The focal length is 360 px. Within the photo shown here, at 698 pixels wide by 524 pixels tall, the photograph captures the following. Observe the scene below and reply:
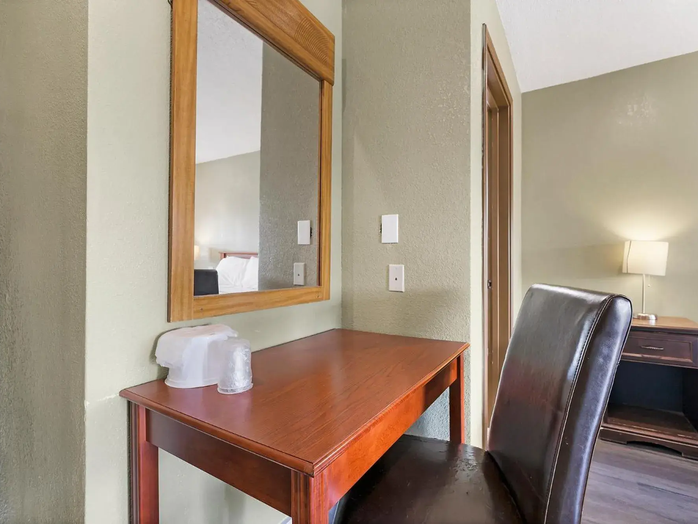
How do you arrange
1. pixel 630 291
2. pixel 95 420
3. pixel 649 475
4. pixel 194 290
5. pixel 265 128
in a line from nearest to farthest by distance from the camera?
pixel 95 420
pixel 194 290
pixel 265 128
pixel 649 475
pixel 630 291

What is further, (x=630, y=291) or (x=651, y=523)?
(x=630, y=291)

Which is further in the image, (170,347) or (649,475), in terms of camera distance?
(649,475)

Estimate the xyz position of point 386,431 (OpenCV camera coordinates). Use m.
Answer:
(0.09, 0.39, 0.82)

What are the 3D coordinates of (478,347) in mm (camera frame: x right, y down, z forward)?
(540, 355, 1485)

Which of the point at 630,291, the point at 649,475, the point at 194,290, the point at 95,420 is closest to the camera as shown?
the point at 95,420

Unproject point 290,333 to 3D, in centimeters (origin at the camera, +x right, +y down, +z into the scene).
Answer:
(-22, 27, 137)

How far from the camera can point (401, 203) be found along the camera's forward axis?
4.90ft

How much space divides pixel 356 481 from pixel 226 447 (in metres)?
0.26

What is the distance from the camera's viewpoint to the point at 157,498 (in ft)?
2.97

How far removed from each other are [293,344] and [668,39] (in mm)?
2857

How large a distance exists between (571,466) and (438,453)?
416 mm

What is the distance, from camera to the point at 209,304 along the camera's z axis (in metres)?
1.06

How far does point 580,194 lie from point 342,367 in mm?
2481

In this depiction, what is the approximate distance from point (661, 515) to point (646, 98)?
97.8 inches

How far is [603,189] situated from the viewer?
255 cm

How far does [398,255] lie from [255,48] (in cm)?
92

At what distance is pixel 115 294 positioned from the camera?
0.88 meters

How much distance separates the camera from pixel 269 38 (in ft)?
4.14

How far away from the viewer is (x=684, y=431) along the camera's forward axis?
2.05m

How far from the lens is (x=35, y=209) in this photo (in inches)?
38.1

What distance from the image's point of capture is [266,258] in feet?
4.25

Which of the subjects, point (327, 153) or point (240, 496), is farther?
point (327, 153)
